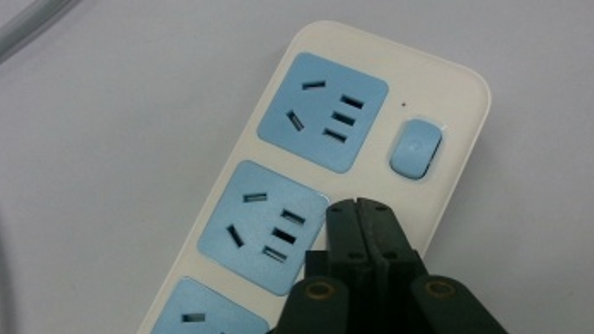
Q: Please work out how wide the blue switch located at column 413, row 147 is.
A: Approximately 12 mm.
